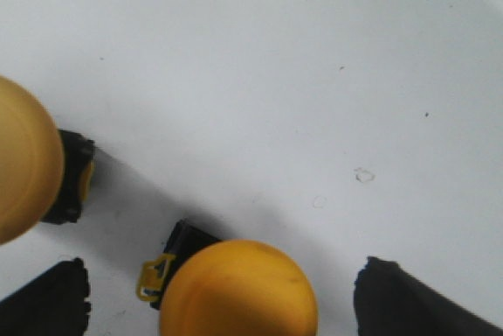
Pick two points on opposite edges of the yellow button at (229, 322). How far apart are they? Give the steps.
Real span ≈ 3.8 cm
Edge pixels: (159, 322), (317, 322)
Span in the image = 317 - 159 = 158 px
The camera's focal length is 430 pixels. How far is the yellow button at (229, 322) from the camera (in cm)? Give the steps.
Depth = focal length × real span / span in the image = 430 × 3.8 / 158 = 10.3 cm
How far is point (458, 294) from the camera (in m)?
0.20
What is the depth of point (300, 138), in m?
0.18
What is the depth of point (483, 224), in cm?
19.9
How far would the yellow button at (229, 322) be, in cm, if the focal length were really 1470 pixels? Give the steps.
Depth = focal length × real span / span in the image = 1470 × 3.8 / 158 = 35.4 cm
